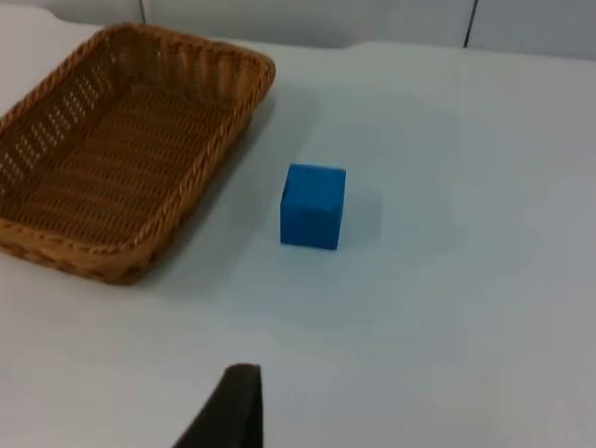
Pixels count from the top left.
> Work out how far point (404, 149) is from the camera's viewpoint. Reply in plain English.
It's 0.619 meters away.
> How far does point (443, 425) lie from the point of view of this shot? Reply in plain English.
0.421 meters.
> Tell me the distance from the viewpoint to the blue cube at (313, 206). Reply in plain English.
That's 0.494 meters.
